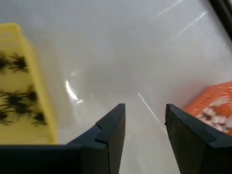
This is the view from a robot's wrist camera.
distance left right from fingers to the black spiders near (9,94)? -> left 18.9 cm
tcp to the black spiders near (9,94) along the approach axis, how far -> about 10.9 cm
